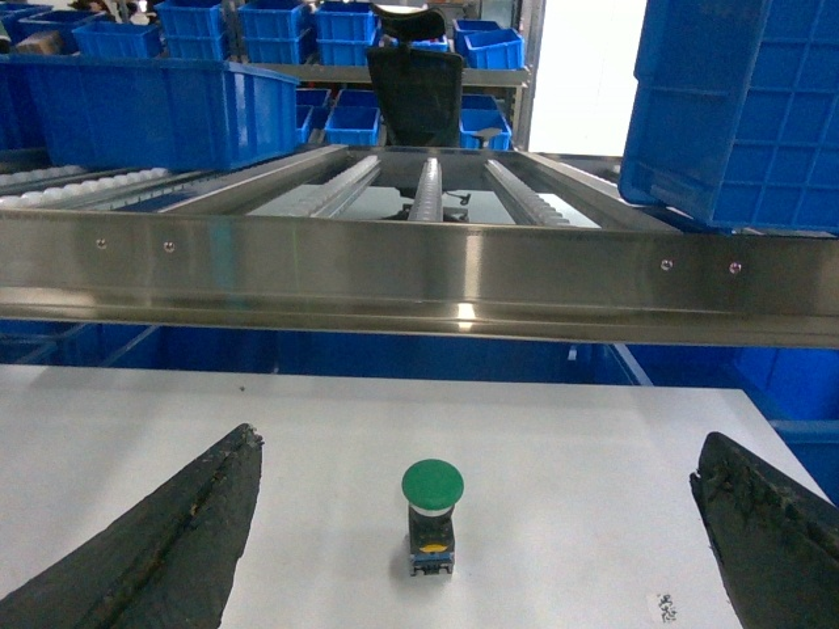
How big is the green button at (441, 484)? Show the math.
True size ≈ 3.7 cm
Edges: (403, 484), (463, 484)
Size in the image = 463 − 403 = 60 px
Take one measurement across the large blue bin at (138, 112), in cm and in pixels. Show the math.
True size ≈ 47.2 cm
Edges: (38, 110), (294, 117)
Size in the image = √((294 − 38)² + (117 − 110)²) = 256 px
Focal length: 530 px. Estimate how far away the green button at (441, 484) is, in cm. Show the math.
Distance = focal length × true size ÷ size in the image = 530 × 3.7 ÷ 60 = 32.7 cm
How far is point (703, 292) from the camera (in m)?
0.442
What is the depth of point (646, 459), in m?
0.456
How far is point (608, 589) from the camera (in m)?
0.345
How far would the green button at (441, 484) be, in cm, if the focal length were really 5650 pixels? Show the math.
Distance = focal length × true size ÷ size in the image = 5650 × 3.7 ÷ 60 = 348.4 cm
